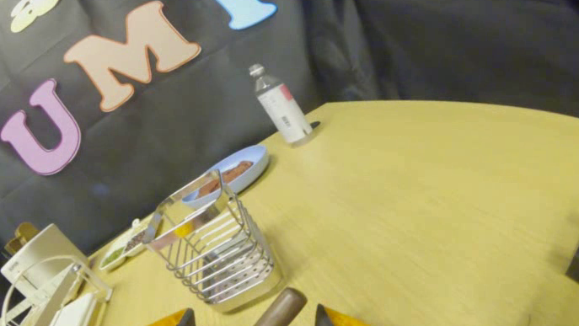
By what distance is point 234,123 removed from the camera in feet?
2.702

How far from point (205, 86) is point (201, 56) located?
0.380 ft

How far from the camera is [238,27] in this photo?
75.7cm

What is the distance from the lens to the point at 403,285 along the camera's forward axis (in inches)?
6.41

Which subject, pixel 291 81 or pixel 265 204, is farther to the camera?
pixel 291 81

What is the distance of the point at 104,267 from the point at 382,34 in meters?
1.106

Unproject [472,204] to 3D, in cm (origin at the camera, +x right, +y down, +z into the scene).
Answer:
(16.5, 3.3, 20.6)

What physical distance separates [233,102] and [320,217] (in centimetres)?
62.1

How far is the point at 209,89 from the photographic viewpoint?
795 millimetres

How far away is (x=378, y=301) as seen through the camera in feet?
0.518

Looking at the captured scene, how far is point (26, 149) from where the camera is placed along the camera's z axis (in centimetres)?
62.2

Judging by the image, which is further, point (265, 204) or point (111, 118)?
point (111, 118)

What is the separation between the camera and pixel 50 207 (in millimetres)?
683

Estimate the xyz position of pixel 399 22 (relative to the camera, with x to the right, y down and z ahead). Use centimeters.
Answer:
(38.1, -55.9, 75.8)

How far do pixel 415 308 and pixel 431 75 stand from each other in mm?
906

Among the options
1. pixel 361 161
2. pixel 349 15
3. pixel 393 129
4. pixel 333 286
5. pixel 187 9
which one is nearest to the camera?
pixel 333 286

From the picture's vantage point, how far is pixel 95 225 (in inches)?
29.78

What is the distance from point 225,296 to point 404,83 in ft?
3.141

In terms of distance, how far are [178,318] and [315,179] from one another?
309 millimetres

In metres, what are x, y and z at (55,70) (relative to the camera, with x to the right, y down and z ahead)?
(-0.737, -0.407, 0.613)

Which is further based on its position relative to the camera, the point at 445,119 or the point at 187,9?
the point at 187,9

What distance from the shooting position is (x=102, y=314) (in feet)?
0.907

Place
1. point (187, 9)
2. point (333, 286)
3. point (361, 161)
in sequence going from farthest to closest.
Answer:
point (187, 9) > point (361, 161) > point (333, 286)
